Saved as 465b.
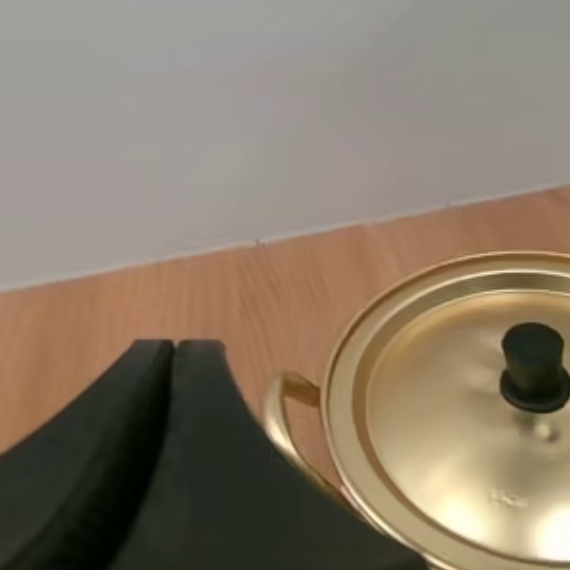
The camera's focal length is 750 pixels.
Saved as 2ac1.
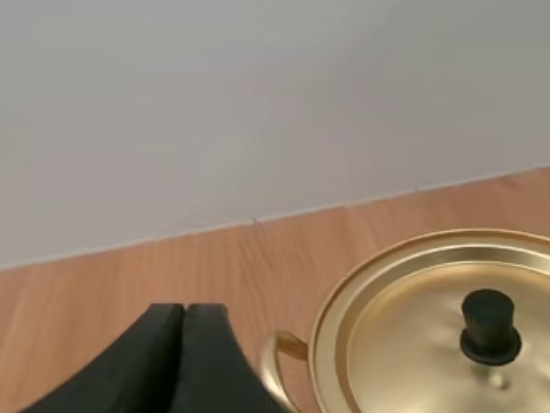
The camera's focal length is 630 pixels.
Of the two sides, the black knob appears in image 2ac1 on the right.
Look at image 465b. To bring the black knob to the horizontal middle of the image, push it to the left.
